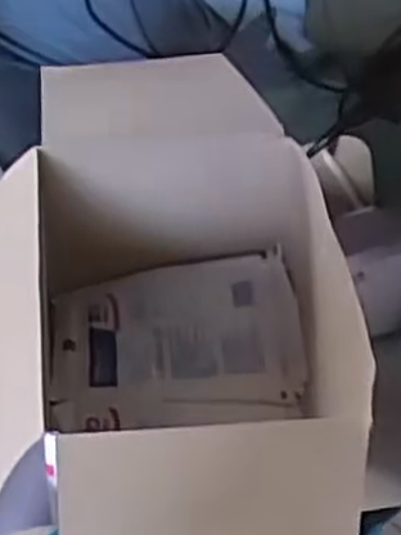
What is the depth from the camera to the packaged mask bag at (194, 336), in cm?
78.8
